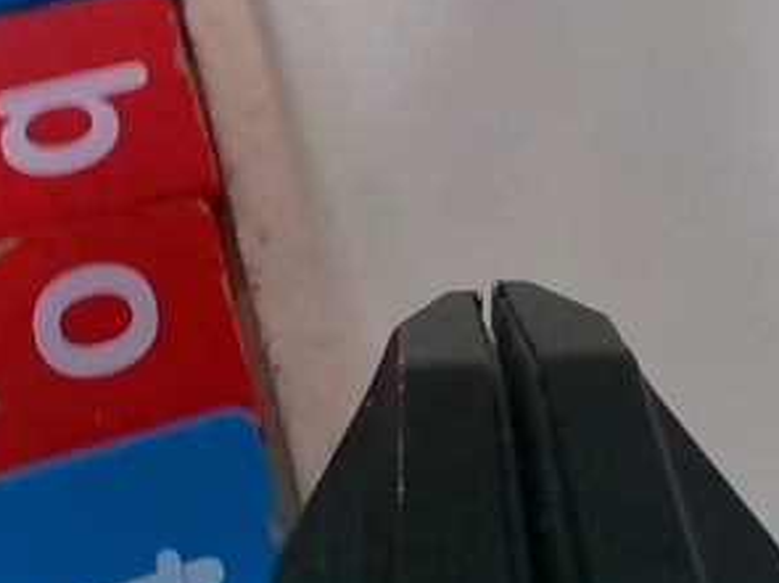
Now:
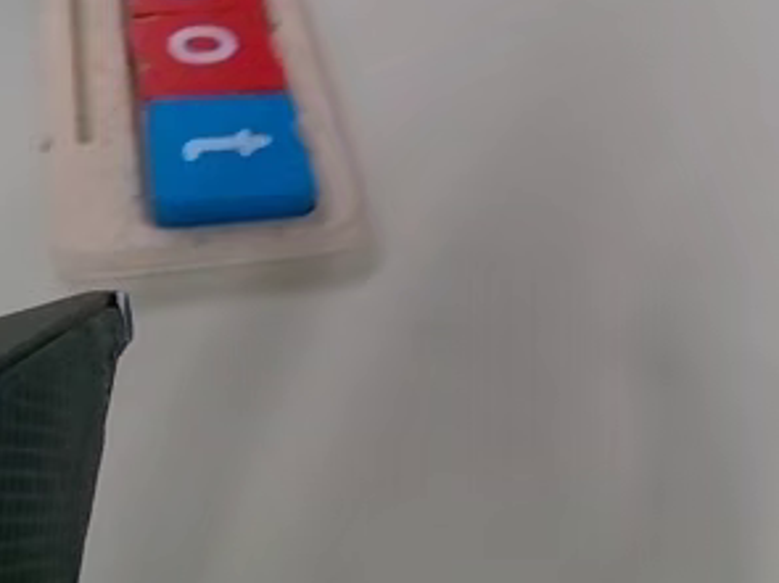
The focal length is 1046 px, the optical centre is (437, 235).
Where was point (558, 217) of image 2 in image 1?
hidden
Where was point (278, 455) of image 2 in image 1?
out of view
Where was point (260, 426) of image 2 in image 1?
out of view
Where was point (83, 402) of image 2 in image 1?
on the gripper
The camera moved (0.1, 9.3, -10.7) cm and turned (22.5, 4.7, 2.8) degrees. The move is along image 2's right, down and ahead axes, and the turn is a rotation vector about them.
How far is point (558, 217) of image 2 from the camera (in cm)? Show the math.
Match in image 1: hidden, so can't triangulate
Depth ≈ 21.9 cm
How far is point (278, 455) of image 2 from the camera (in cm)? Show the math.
Match in image 1: out of view, so can't triangulate
Depth ≈ 17.4 cm
